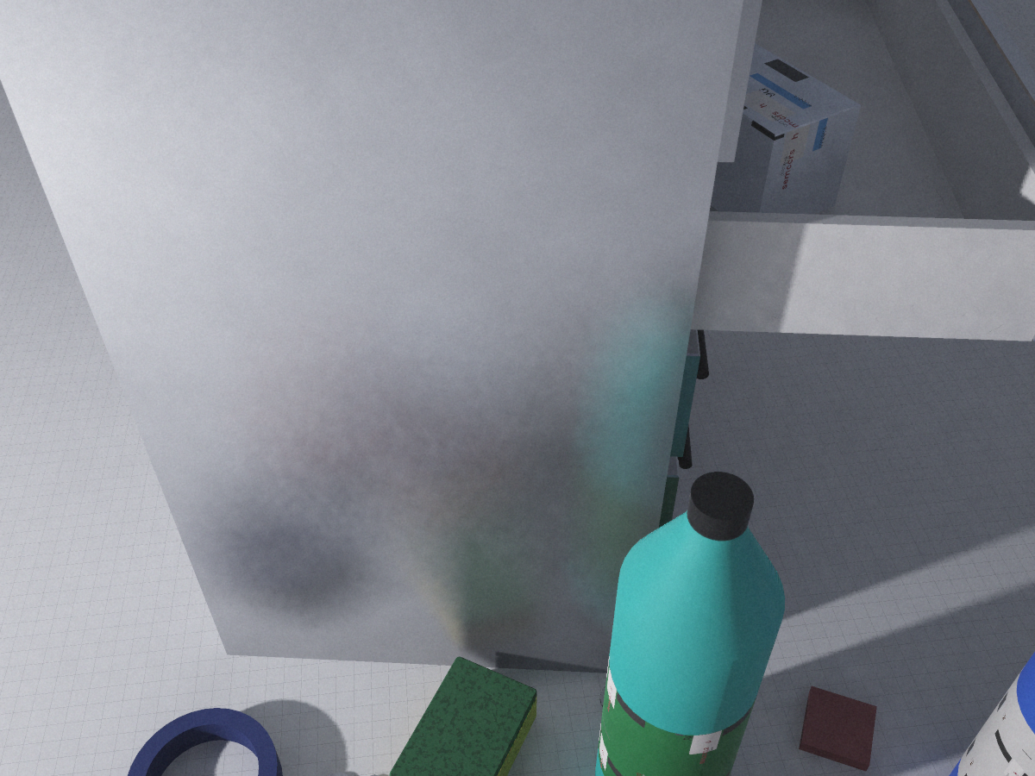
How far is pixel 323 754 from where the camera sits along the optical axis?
70.7 cm

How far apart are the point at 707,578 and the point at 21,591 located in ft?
1.942

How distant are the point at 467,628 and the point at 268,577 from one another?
14.5cm

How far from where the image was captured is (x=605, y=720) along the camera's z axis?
0.618 metres

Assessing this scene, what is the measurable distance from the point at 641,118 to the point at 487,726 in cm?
43.8

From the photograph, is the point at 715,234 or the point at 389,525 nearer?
the point at 715,234

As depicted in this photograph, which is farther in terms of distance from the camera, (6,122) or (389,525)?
(6,122)

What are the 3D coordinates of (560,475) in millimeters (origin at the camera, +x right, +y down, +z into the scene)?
(25, 52, 595)

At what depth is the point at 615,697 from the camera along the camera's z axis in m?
0.580

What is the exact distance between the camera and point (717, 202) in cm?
61.0

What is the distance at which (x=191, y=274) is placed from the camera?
1.644ft

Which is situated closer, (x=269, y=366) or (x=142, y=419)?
(x=269, y=366)

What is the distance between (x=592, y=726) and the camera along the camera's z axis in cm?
72.2

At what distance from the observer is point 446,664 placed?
0.756 m

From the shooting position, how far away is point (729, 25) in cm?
39.6

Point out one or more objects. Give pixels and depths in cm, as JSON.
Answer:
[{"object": "tile", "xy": [838, 729], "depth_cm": 71.0}]

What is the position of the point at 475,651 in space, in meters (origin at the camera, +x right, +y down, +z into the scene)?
(-0.031, 0.196, 0.741)

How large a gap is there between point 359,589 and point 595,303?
303mm
